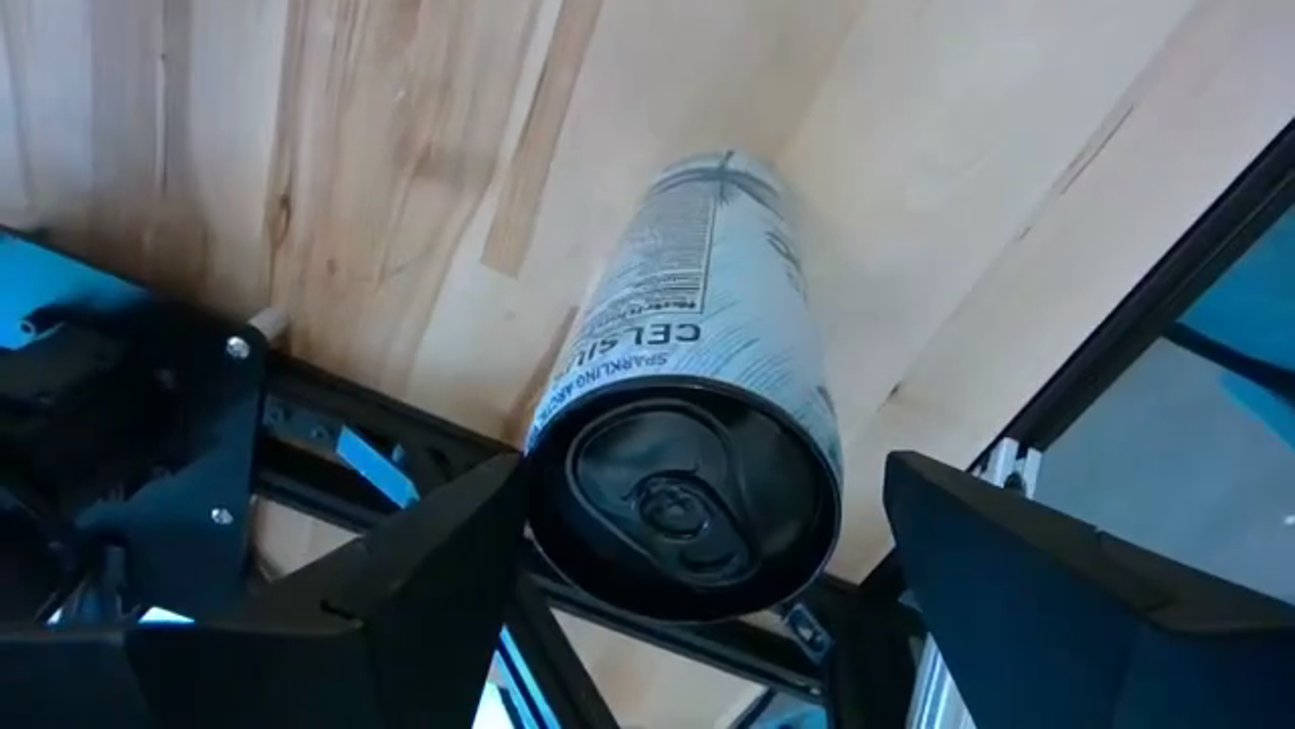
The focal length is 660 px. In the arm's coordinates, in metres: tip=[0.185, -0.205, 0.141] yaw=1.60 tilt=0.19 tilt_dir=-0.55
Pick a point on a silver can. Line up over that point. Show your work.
Silver can: pixel (699, 385)
Going straight down, the gripper lands at: (712, 484)
Error right in the image ≈ -0.003 m
Error up in the image ≈ 0.020 m
Image right, in the arm's axes = (cos(yaw), sin(yaw)) = (cos(1.60), sin(1.60)) = (-0.029, 1.000)
Image up, in the arm's axes = (-sin(yaw), cos(yaw)) = (-1.000, -0.029)
Move = error right * image right + error up * image up = -0.003 * (-0.029, 1.000) + 0.020 * (-1.000, -0.029) = (-0.020, -0.004) m
New position = tip + move = (0.185, -0.205) + (-0.020, -0.004) = (0.165, -0.209) m
Distance to move = sqrt((-0.020)^2 + (-0.004)^2) = 0.02040 m
Lined up before moving (within 0.02 m)? 0.02040 >= 0.02, so no
